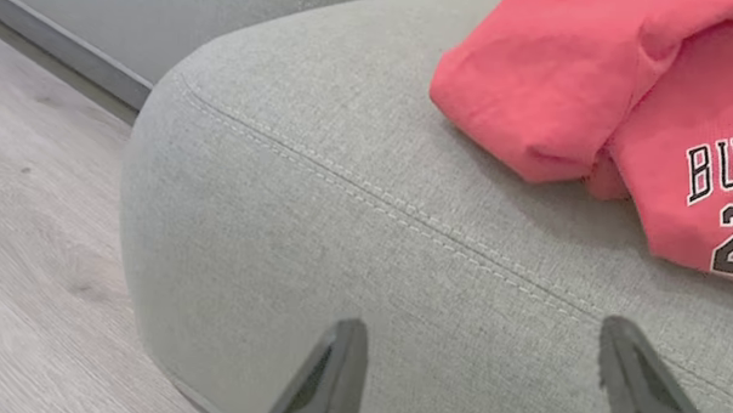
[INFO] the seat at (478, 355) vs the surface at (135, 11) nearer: the seat at (478, 355)
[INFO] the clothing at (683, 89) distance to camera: 25 cm
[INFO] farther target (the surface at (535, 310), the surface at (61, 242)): the surface at (61, 242)
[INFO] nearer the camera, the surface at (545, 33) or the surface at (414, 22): the surface at (545, 33)
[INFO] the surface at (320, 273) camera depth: 32 cm
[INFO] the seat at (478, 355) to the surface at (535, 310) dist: 3 cm
